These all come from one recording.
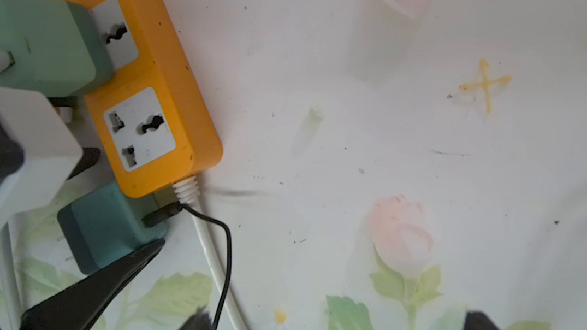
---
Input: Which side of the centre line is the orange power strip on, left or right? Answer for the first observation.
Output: left
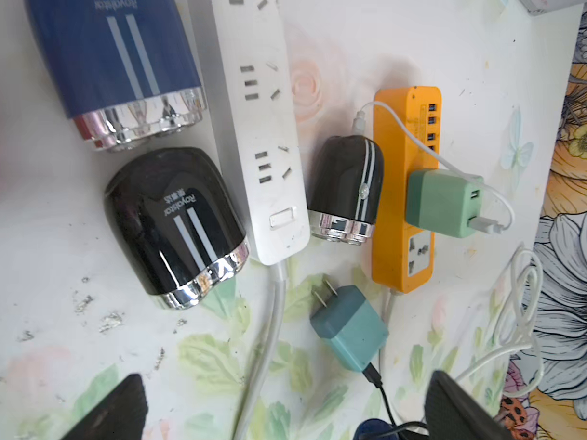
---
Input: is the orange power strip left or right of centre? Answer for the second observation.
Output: right
